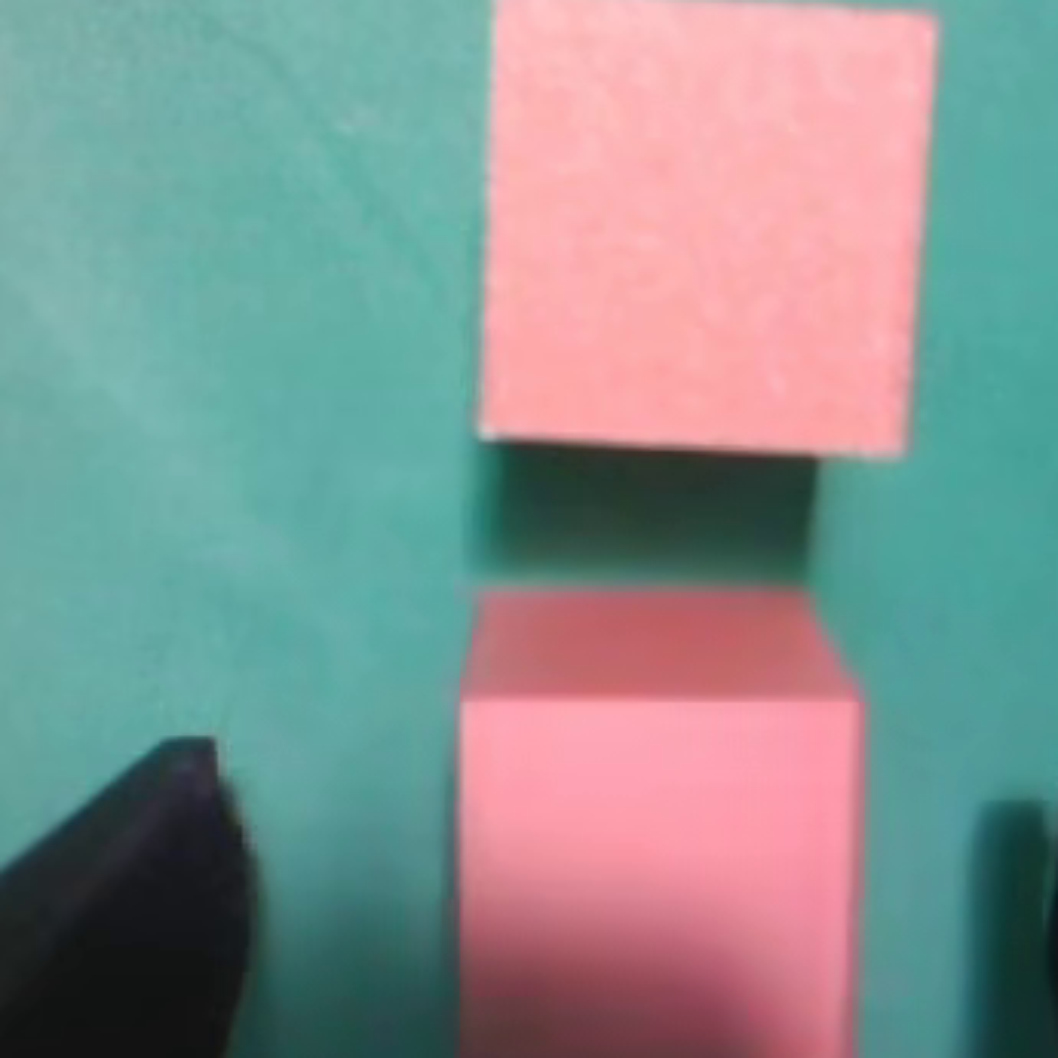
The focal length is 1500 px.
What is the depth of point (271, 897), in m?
0.138
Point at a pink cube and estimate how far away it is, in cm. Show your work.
Pixel: (651, 881)
Edges: (455, 843), (860, 843)
Apparent size = 860 - 455 = 405 px
True size: about 2.9 cm
Distance = focal length * true size / apparent size = 1500 * 2.9 / 405 = 10.7 cm
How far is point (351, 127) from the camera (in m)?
0.127
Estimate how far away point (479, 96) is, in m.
0.127
